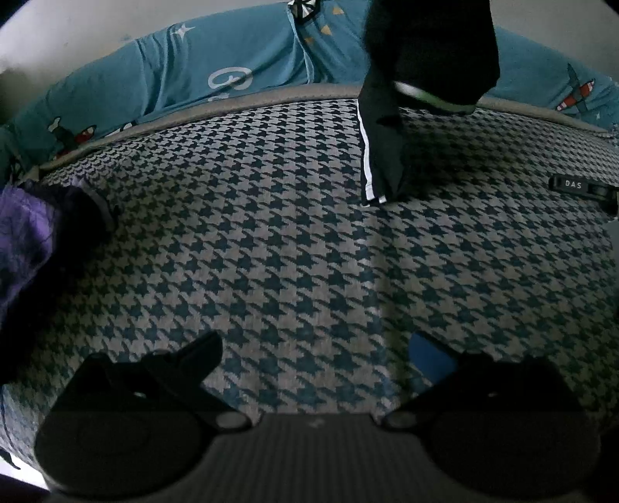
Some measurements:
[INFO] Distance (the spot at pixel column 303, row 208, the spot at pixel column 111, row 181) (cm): 26.8
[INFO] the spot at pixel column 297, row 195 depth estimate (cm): 25.2
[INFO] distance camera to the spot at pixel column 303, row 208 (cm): 24.4
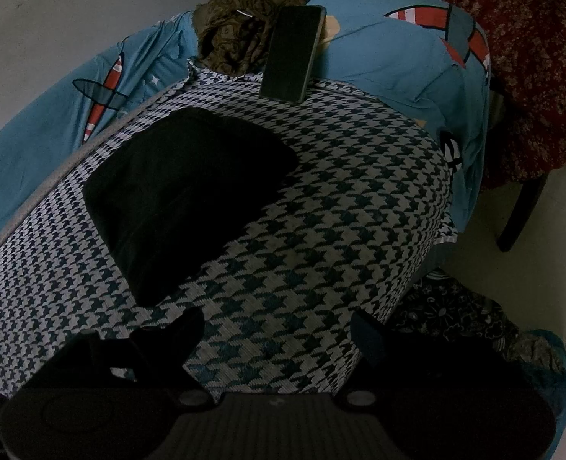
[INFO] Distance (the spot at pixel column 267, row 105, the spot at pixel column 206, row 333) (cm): 31.0
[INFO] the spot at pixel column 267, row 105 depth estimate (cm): 37.8
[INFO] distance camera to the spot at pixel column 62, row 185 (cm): 38.2
